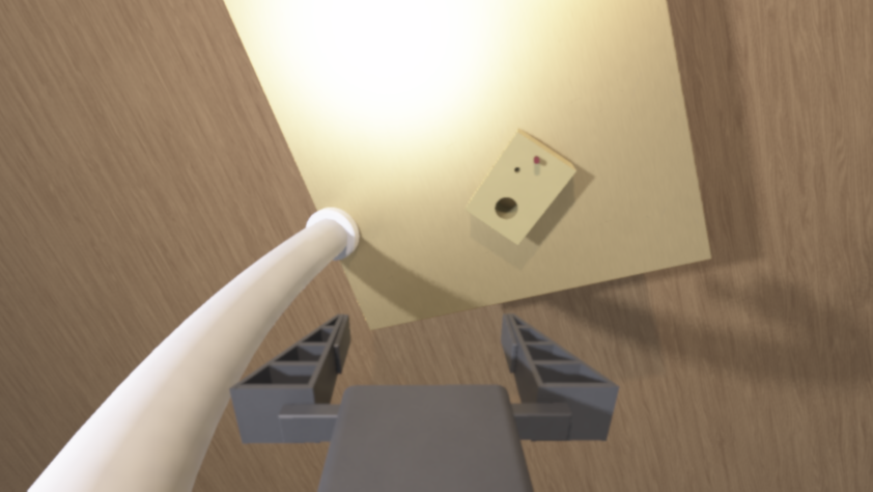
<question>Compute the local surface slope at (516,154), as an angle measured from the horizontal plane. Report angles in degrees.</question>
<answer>0</answer>
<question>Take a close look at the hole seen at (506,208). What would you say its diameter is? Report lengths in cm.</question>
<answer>3</answer>
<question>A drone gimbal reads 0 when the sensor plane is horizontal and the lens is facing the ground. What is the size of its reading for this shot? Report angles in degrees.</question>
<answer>24</answer>
